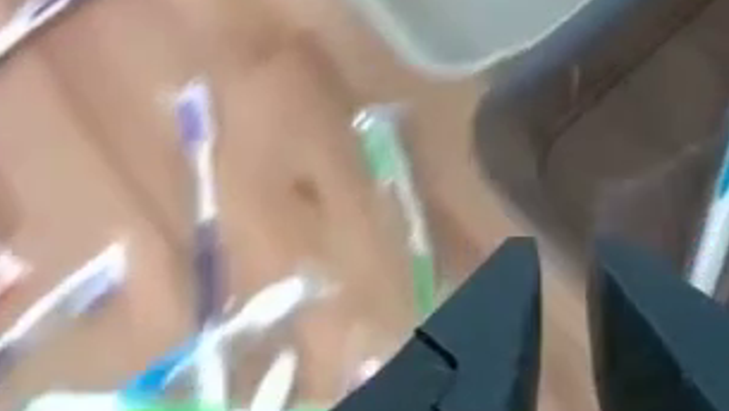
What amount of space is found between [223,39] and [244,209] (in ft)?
0.293

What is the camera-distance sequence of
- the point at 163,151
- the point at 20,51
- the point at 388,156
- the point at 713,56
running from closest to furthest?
1. the point at 713,56
2. the point at 388,156
3. the point at 163,151
4. the point at 20,51

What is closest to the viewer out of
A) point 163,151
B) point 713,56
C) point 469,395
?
point 469,395

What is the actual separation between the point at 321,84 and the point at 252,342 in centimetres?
12.5

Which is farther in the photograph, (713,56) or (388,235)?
(388,235)

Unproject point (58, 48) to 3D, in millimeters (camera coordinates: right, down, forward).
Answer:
(-161, -85, 445)

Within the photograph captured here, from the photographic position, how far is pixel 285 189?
1.270 feet

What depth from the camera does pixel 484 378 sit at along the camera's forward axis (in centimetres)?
6.6

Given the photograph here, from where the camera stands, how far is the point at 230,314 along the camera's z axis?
0.385 meters

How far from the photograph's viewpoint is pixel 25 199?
0.439 m

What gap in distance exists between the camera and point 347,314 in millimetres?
367

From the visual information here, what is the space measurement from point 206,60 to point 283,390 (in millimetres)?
169

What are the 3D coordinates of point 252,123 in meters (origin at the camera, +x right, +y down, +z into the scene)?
(-0.054, -0.042, 0.398)

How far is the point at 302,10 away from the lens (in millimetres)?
396

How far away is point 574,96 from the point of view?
0.334 metres

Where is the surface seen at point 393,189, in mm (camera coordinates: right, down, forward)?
(14, -8, 364)

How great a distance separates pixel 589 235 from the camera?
0.332 m

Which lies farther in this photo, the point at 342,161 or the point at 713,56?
the point at 342,161

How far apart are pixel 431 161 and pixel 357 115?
4.4cm

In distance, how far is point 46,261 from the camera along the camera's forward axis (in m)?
0.429

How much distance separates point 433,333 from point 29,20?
436mm

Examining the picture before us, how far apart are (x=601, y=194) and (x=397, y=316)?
10.7 cm

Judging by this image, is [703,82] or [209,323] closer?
[703,82]
